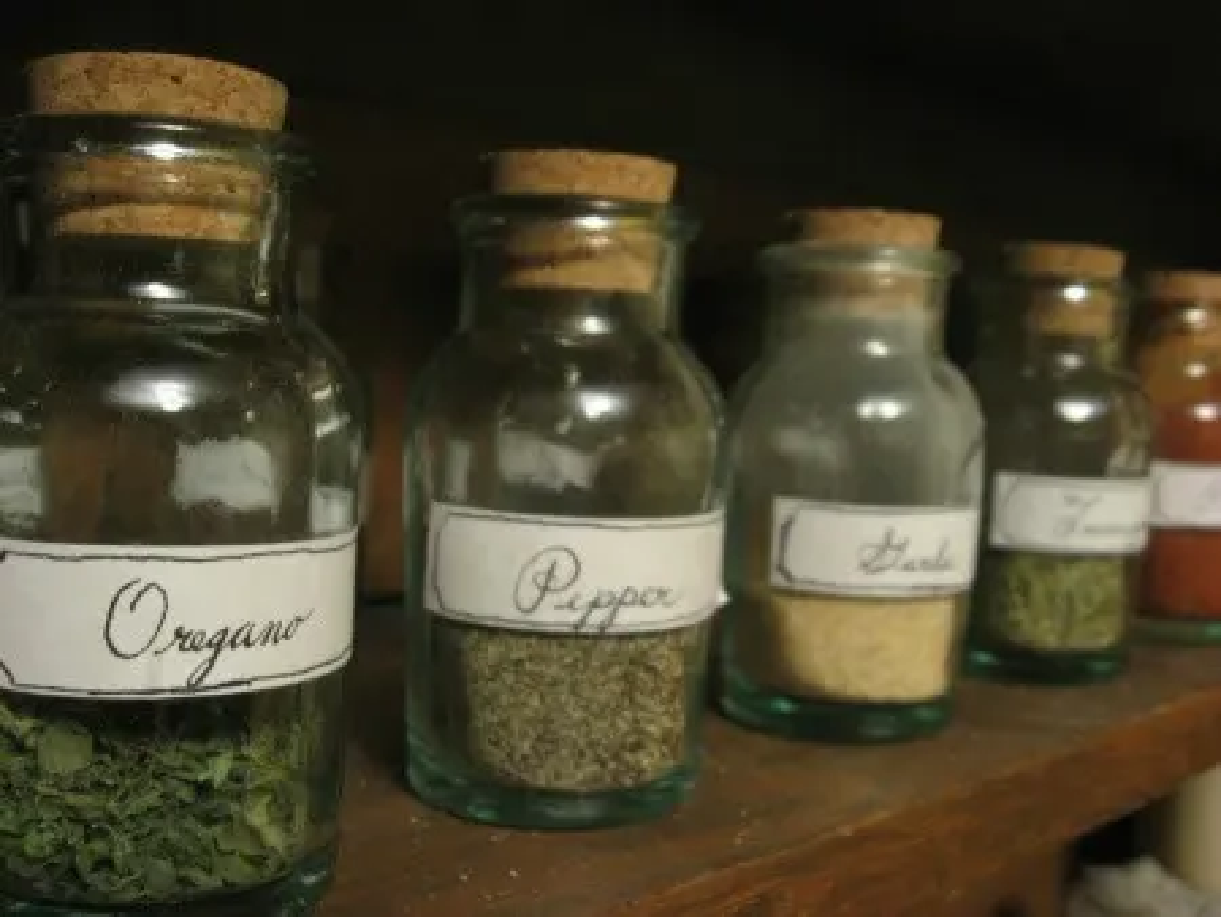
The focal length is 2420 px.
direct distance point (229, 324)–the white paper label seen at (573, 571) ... 7.2 centimetres
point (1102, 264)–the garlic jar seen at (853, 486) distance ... 9.5 centimetres
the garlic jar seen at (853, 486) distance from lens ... 46.7 centimetres
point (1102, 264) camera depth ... 52.3 centimetres
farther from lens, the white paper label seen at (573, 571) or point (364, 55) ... point (364, 55)
